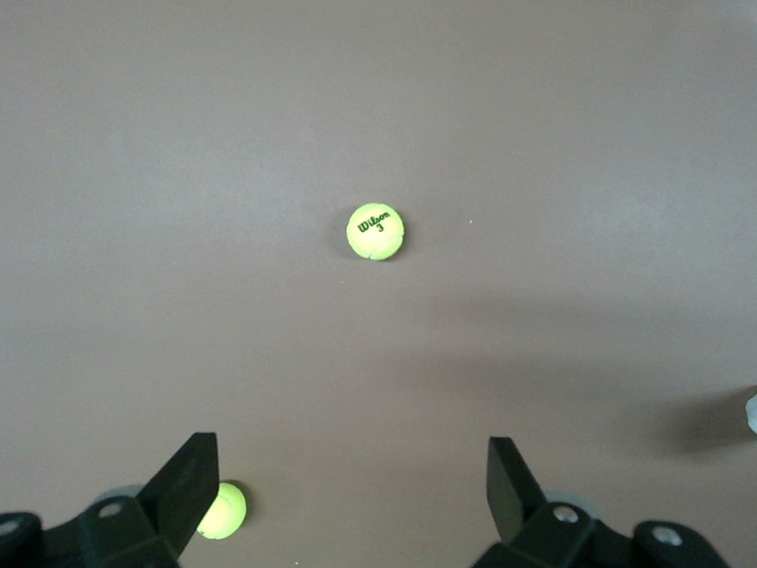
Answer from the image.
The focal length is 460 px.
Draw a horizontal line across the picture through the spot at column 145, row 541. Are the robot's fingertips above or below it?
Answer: above
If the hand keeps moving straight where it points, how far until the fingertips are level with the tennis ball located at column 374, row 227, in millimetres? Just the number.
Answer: 380
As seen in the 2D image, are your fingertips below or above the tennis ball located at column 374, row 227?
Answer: below
